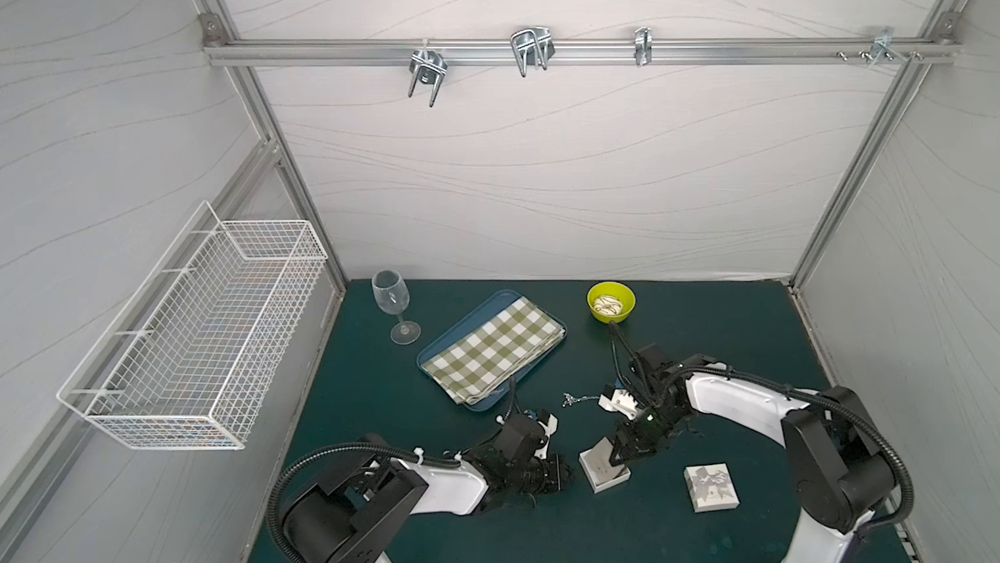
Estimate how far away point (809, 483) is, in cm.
51.2
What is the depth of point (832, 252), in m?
1.138
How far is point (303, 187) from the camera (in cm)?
103.4
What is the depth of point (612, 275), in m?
1.268
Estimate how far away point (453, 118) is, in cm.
92.3
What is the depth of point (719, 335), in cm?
116.1
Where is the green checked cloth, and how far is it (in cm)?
(483, 361), 107.7 cm
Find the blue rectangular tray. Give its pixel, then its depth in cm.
(469, 326), 114.1 cm
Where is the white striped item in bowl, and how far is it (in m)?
(607, 304), 1.153 m
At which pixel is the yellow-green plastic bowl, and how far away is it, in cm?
(625, 294), 116.5 cm
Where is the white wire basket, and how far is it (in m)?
(194, 356), 0.700 m
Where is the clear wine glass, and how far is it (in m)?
(390, 291), 0.997 m
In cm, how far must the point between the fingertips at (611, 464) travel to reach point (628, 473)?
3.8
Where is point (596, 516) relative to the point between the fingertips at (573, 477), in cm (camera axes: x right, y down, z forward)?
4.1, 6.2, -2.9
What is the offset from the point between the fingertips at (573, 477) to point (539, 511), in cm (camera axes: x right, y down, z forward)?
-6.3, 5.0, -3.6
